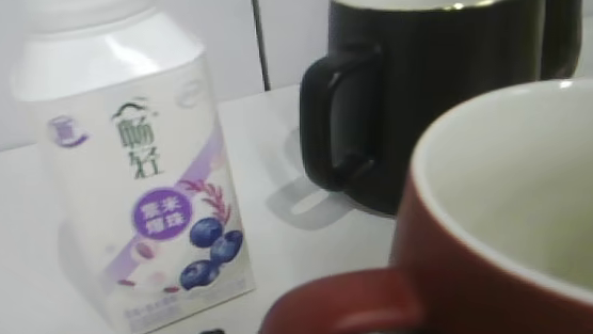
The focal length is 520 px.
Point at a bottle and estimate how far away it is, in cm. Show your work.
Location: (111, 82)
Endpoints: (53, 174), (214, 107)
Apparent size = sqrt((214 - 53)**2 + (174 - 107)**2) = 174 px
Real size ~ 5.1 cm
Depth = focal length * real size / apparent size = 520 * 5.1 / 174 = 15.2 cm
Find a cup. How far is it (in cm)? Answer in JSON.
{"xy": [413, 52], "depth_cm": 18.6}
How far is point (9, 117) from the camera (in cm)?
32.9
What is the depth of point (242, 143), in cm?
30.3
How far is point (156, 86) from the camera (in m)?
0.147
